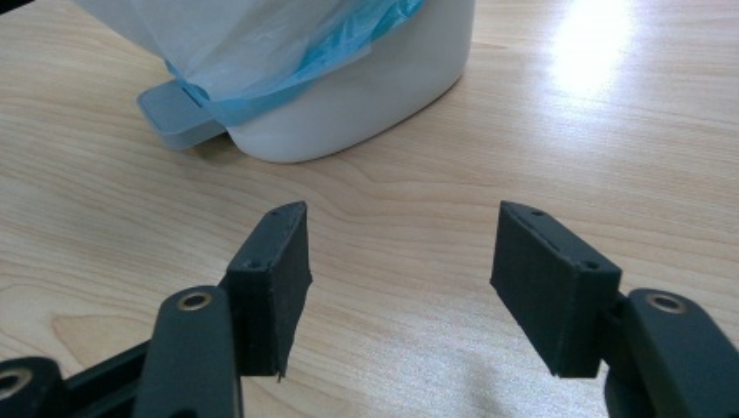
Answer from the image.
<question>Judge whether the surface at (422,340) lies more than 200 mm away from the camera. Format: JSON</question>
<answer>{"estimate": false}</answer>
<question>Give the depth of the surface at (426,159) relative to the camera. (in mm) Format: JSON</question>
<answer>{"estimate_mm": 206}</answer>
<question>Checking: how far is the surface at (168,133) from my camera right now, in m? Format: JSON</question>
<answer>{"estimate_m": 0.200}</answer>
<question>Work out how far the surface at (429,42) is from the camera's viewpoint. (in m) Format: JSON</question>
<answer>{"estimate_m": 0.202}</answer>
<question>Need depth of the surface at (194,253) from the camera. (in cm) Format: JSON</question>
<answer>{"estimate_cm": 18.1}</answer>
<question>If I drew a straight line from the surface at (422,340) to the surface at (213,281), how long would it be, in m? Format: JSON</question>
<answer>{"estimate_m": 0.095}</answer>
